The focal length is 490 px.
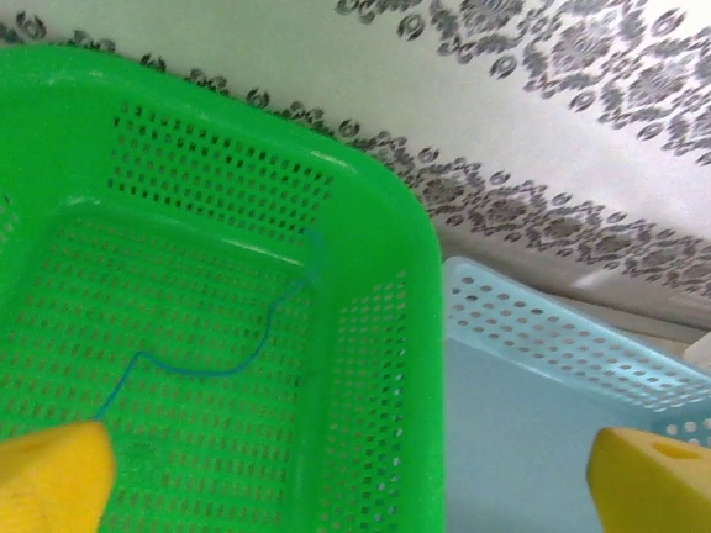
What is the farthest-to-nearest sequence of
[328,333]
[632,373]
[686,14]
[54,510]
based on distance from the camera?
[632,373] → [328,333] → [686,14] → [54,510]

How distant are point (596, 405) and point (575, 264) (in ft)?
0.424

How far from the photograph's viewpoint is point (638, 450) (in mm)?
81

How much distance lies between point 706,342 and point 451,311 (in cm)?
29.9

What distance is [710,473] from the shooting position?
73mm

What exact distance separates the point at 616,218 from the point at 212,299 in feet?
1.064

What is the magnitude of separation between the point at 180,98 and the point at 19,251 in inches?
4.95

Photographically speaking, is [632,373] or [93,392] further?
[632,373]

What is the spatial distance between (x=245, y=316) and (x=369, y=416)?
10.9 centimetres

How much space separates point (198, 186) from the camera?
1.006ft

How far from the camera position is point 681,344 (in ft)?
1.733

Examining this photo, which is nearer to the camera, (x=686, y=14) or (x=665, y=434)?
(x=686, y=14)

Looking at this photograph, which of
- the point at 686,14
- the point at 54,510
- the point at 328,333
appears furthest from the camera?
the point at 328,333

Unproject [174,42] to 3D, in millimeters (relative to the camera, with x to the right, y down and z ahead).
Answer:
(-96, -119, 255)

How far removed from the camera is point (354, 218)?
312 millimetres

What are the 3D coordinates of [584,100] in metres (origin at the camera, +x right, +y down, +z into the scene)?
(0.138, -0.100, 0.294)

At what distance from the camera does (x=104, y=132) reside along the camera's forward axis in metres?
0.272

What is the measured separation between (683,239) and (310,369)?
347 mm

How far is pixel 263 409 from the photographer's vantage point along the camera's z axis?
30.0 centimetres

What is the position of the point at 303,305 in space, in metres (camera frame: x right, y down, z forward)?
(-0.037, 0.027, 0.342)

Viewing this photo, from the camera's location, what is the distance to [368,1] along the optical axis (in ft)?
0.782

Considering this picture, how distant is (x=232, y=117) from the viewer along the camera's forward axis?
276 millimetres

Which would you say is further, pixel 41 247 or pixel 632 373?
pixel 632 373
